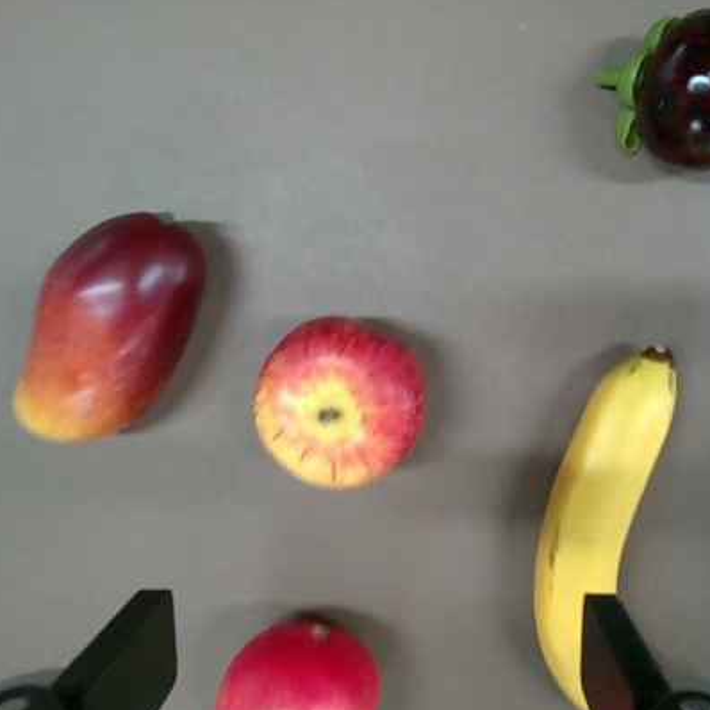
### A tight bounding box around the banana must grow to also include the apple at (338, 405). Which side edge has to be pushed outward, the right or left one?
Left

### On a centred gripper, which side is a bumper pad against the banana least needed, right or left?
Left

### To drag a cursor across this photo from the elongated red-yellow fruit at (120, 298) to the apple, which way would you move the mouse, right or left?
Right

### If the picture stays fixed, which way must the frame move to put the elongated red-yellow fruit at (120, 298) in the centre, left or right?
Left

